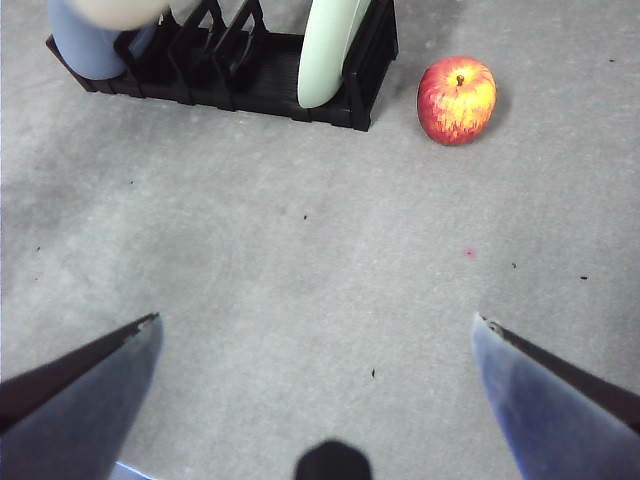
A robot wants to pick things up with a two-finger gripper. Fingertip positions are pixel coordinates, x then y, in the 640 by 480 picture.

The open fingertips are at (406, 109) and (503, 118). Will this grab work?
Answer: Yes

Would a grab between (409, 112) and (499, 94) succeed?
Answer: Yes

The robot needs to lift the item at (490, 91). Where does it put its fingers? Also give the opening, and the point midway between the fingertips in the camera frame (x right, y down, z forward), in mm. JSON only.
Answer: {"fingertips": [[406, 105], [506, 103]], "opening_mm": 90, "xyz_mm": [120, -126, 427]}

